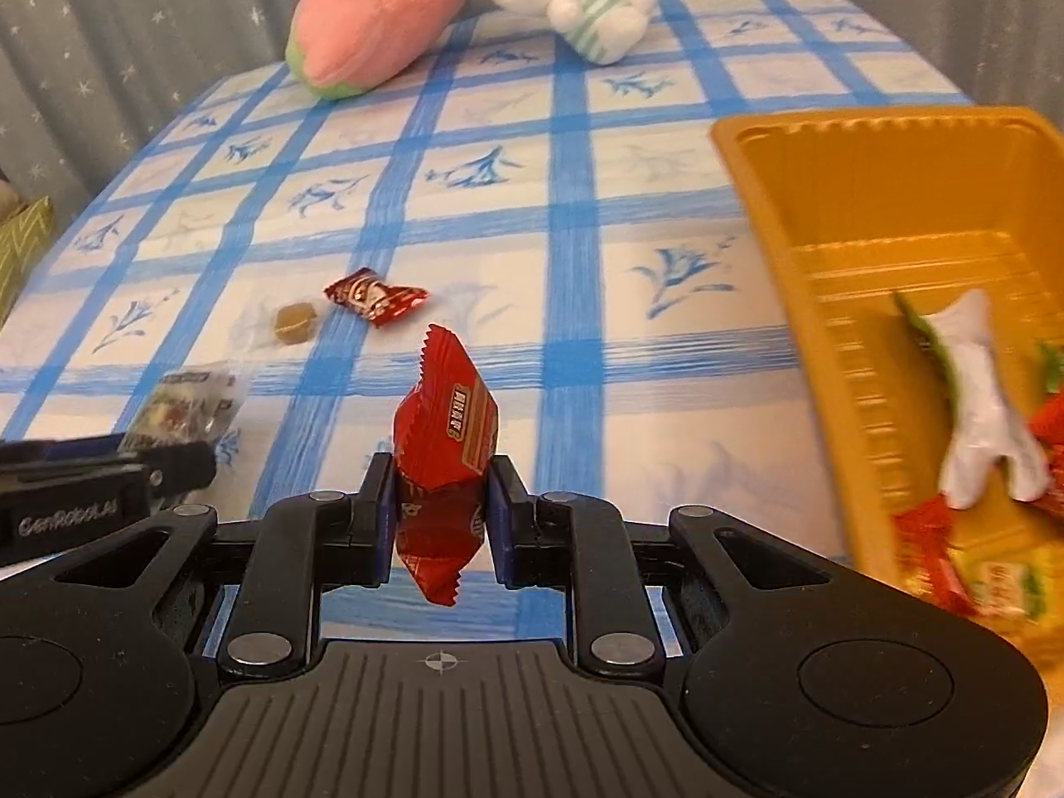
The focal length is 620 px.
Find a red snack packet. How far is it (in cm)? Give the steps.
Location: (443, 430)
Endpoints: (405, 397), (495, 432)
Apparent size = sqrt((495 - 405)^2 + (432 - 397)^2) = 97 px
Physical size ≈ 2.1 cm
Distance from the camera = focal length * physical size / apparent size = 620 * 2.1 / 97 = 13.4 cm
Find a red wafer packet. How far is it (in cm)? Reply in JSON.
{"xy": [439, 528], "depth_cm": 12.8}
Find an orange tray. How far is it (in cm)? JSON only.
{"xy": [927, 202], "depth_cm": 24.8}
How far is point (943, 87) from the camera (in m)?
0.34
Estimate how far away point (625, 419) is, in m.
0.24
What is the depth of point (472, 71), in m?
0.54
